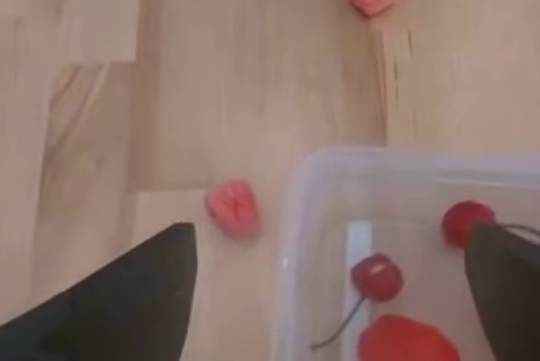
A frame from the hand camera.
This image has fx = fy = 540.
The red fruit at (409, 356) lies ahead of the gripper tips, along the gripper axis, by 8.3cm.
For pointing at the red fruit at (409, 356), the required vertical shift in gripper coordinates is down.
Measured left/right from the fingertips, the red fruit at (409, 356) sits 4.0cm to the right.
